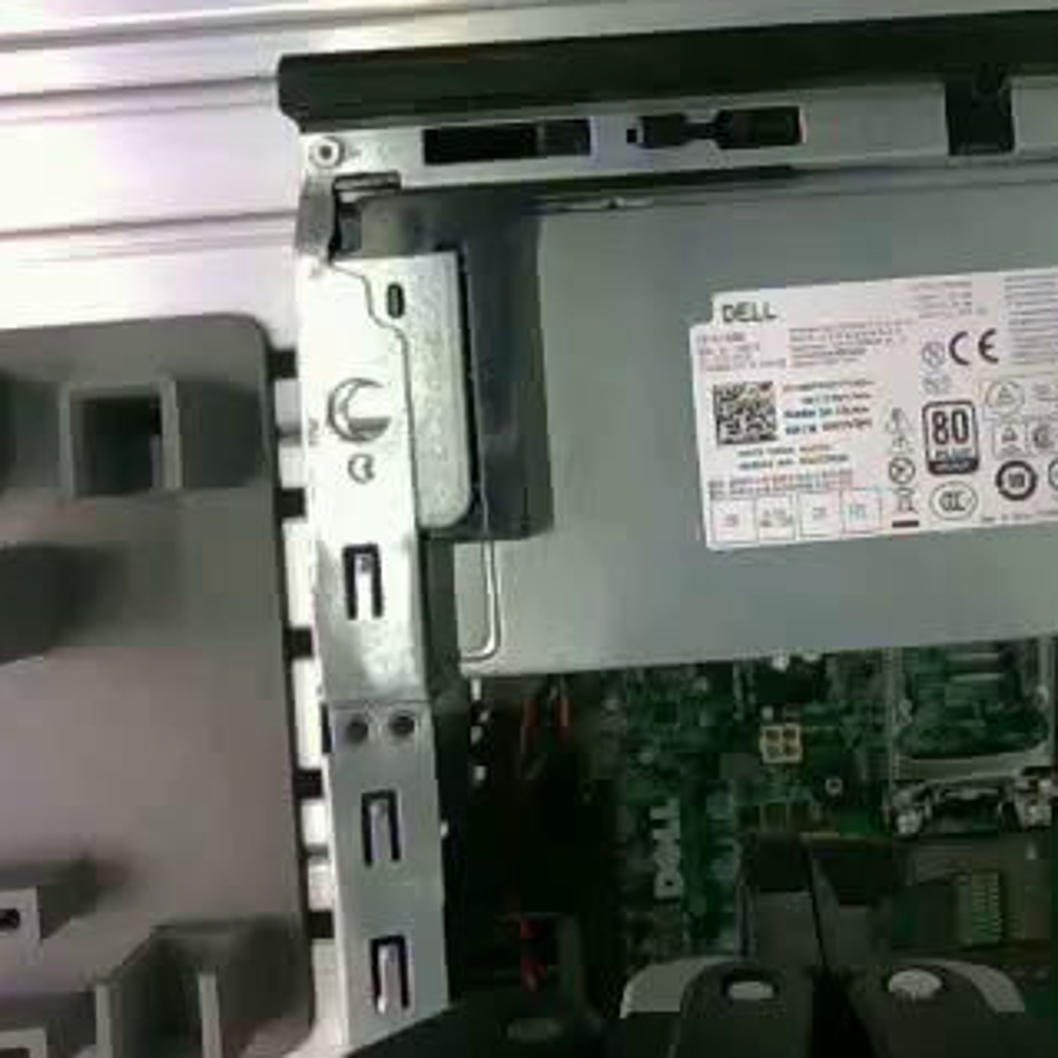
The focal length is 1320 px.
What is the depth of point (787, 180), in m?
0.221
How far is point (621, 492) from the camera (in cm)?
21.9
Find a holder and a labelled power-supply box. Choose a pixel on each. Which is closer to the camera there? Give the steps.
Holder: pixel (1, 681), depth ≈ 36.2 cm
Labelled power-supply box: pixel (900, 402), depth ≈ 22.0 cm
Compare the depths: 22.0 < 36.2
Closer: labelled power-supply box
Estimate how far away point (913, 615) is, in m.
0.220
